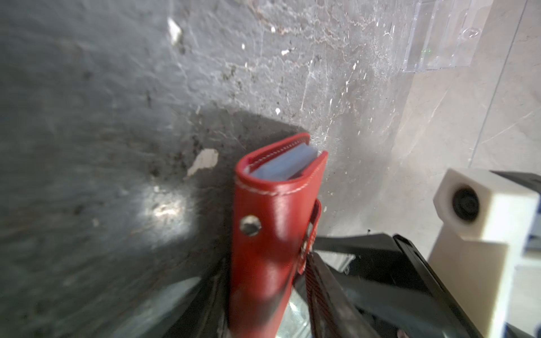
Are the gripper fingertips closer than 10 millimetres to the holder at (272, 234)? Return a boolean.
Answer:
False
